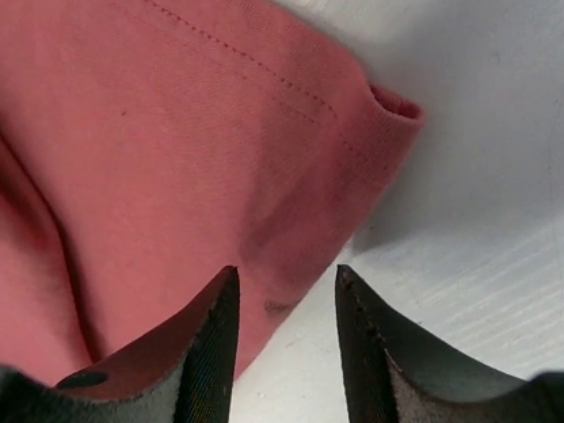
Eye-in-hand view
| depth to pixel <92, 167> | 16.2 cm |
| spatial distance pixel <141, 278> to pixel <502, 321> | 11.8 cm |
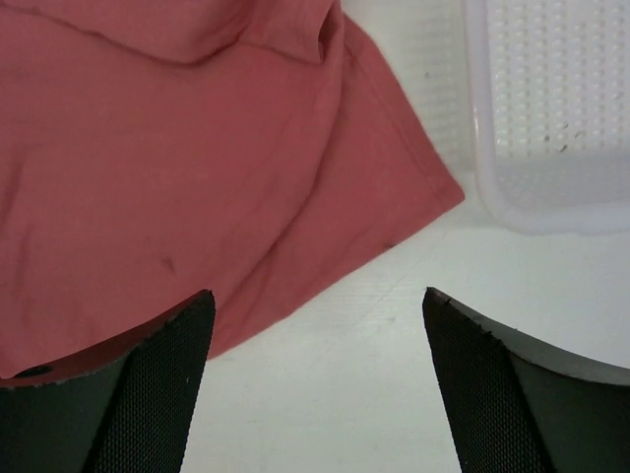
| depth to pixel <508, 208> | 23.5 cm |
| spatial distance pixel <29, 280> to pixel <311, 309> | 24.4 cm |
